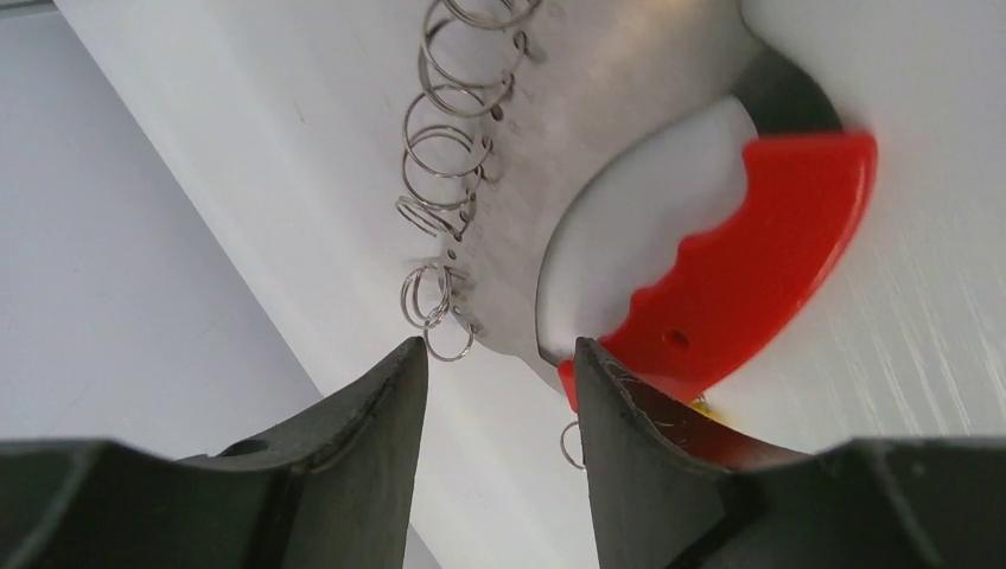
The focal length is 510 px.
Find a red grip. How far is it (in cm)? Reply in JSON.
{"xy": [752, 267], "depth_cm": 10.2}
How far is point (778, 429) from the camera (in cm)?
12.3
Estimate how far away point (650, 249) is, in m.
0.12
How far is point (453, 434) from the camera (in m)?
0.27
